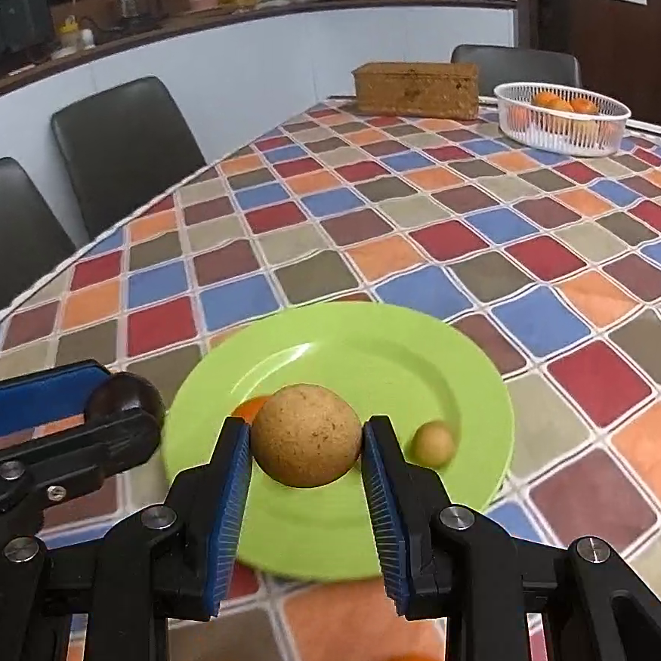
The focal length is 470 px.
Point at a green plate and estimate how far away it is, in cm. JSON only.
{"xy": [390, 359], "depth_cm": 33.2}
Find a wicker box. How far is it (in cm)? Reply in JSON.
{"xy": [415, 89], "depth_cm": 84.0}
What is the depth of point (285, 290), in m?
0.432
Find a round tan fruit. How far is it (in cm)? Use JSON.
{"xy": [306, 446], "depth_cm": 10.7}
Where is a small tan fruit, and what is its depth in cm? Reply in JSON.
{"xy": [431, 443], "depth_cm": 24.9}
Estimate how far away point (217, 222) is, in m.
0.572
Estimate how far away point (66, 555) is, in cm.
6.6
